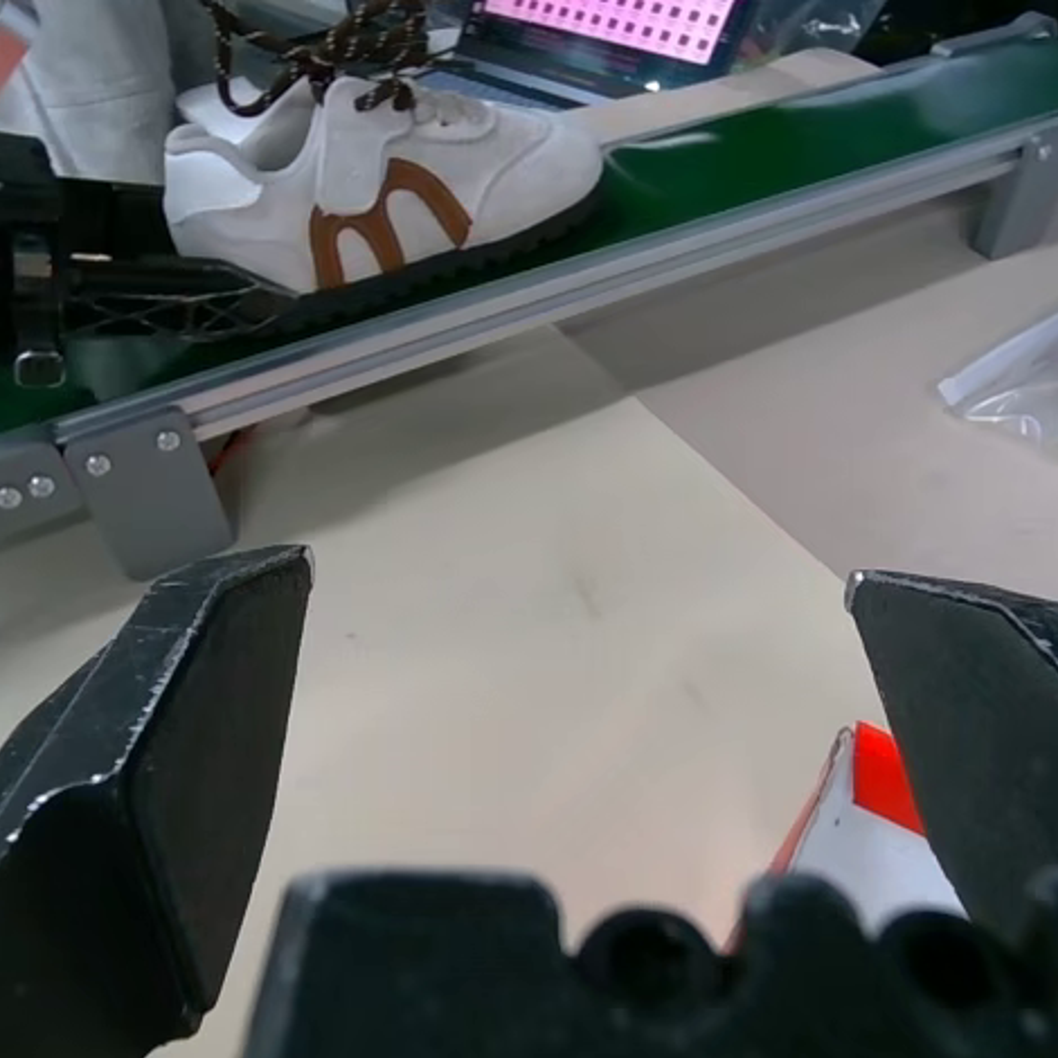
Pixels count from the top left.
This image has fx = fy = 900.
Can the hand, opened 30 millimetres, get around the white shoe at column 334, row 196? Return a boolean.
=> false
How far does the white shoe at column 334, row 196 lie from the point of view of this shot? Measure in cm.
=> 28.7 centimetres
